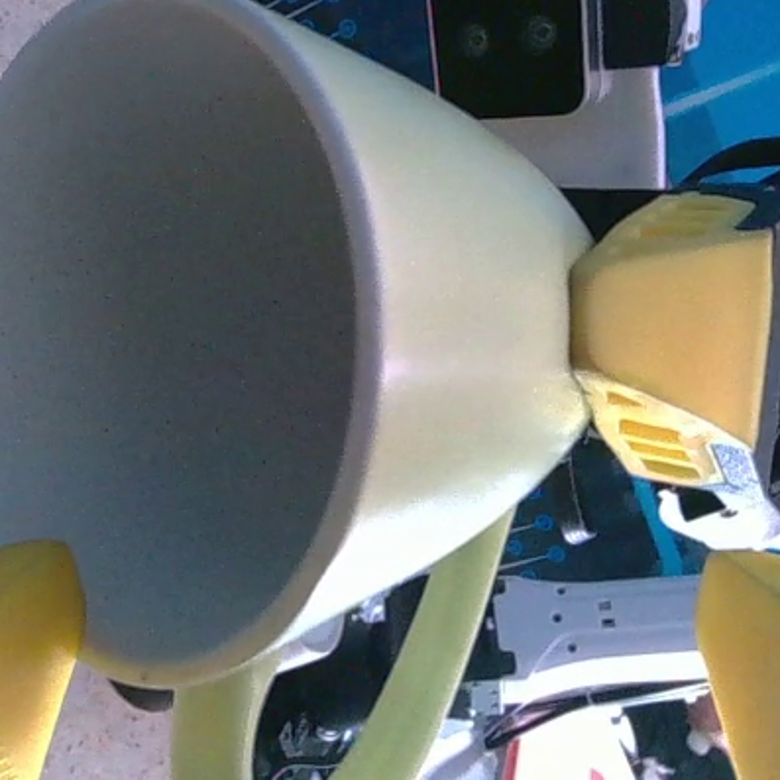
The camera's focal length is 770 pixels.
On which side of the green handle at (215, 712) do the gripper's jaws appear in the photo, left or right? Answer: Right.
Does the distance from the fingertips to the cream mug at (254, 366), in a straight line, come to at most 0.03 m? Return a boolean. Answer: False
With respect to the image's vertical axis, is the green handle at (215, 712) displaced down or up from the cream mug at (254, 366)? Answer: Down.
